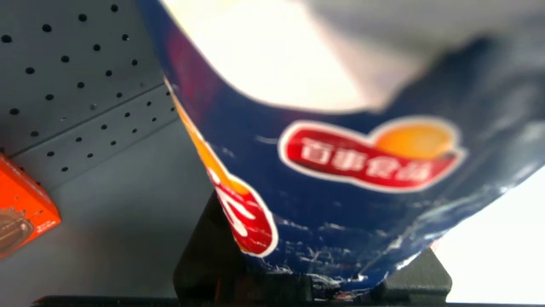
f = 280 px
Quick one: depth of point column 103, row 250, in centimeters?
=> 24.4
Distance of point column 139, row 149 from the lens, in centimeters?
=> 31.3
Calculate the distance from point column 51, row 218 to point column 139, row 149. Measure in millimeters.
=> 103
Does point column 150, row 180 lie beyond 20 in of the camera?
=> no
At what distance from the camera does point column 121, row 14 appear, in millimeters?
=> 229
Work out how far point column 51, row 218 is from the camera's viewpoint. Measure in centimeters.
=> 24.4
